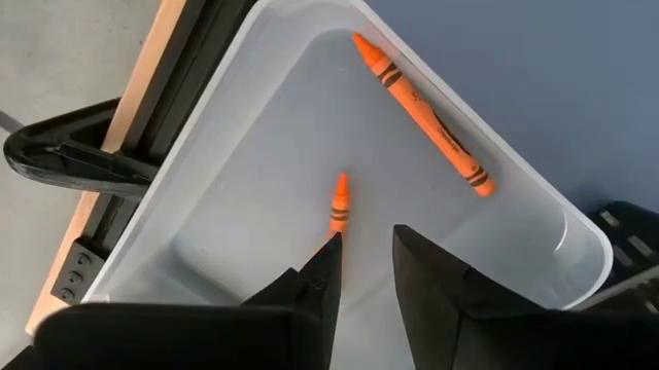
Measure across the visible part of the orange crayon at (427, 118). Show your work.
Real span ≈ 9.4 cm
Endpoints: (354, 34), (491, 193)
Span in pixels = √((491 − 354)² + (193 − 34)²) = 210 px
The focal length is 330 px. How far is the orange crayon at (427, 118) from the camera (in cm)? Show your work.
Distance from the camera = focal length × real span / span in pixels = 330 × 9.4 / 210 = 14.8 cm
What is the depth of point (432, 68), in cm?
14.0
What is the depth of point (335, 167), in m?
0.166
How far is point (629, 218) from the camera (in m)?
0.132
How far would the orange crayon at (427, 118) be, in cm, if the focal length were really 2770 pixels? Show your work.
Distance from the camera = focal length × real span / span in pixels = 2770 × 9.4 / 210 = 124.0 cm
